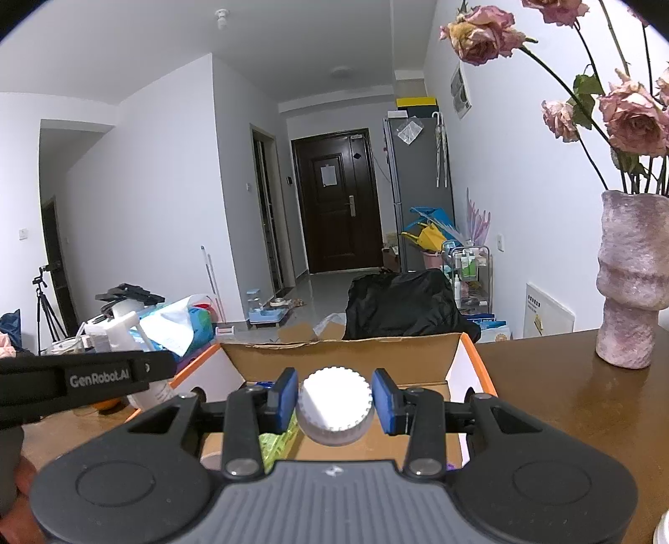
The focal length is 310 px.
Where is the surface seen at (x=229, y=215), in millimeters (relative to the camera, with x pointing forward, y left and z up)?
(2628, 958, 786)

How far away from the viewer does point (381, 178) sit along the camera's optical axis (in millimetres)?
4347

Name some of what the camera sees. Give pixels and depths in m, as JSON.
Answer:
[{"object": "wooden table", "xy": [577, 402], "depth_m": 0.272}]

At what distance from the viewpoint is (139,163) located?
2464mm

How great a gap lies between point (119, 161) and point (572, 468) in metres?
3.73

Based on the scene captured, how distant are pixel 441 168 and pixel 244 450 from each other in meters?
3.00

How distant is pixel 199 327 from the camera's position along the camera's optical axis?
0.42m

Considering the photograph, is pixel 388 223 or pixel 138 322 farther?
pixel 388 223

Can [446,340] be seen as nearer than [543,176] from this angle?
Yes

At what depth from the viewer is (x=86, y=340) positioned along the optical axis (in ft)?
1.35

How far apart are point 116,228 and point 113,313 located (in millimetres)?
3137

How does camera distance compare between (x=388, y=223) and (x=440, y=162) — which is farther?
(x=388, y=223)

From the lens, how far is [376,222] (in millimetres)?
4557

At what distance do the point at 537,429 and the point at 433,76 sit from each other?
331.3 centimetres

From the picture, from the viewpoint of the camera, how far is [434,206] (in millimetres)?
2726

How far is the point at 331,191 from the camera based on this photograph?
4.51m

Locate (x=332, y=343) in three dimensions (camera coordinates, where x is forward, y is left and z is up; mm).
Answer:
(387, 4, -52)

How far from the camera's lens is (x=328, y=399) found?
12.6 centimetres
